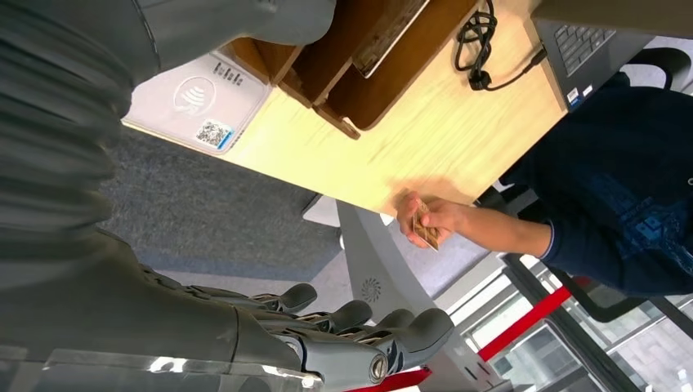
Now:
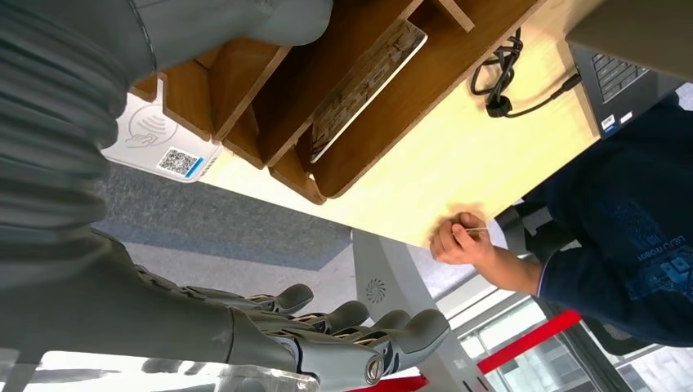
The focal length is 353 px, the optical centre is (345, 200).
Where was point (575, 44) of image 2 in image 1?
[539, 20]
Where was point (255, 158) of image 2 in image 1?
[304, 97]
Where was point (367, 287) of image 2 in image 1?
[362, 288]
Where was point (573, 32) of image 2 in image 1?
[536, 10]
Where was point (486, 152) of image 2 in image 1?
[471, 127]
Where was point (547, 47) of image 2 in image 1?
[515, 27]
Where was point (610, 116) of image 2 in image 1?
[574, 89]
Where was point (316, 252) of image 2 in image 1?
[307, 263]
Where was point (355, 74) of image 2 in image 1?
[387, 18]
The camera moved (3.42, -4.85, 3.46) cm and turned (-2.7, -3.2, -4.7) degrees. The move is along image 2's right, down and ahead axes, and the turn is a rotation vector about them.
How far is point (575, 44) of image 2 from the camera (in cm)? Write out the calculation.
Same point in image 1: (539, 20)
Lens distortion: small
Without the rotation = (539, 20) rotated by (2.7, 3.2, 4.7) degrees = (587, 10)
Disparity in y = 10 - 44 = -34 px
Pixels from centre = 10 - 200 = -190 px
Depth = (focal length · move down - pixels from centre · move ahead) / disparity = (353 · (-4.85) - (-190) · 3.46) / (-34) = (-1712.05 - (-657.4)) / (-34) = -1054.65 / (-34) = 31.0 cm
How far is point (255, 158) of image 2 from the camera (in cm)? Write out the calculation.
Same point in image 1: (304, 97)
Lens distortion: small
Without the rotation = (304, 97) rotated by (2.7, 3.2, 4.7) degrees = (333, 77)
Disparity in y = 77 - 158 = -81 px
Pixels from centre = 77 - 200 = -123 px
Depth = (focal length · move down - pixels from centre · move ahead) / disparity = (353 · (-4.85) - (-123) · 3.46) / (-81) = (-1712.05 - (-425.58)) / (-81) = -1286.47 / (-81) = 15.9 cm
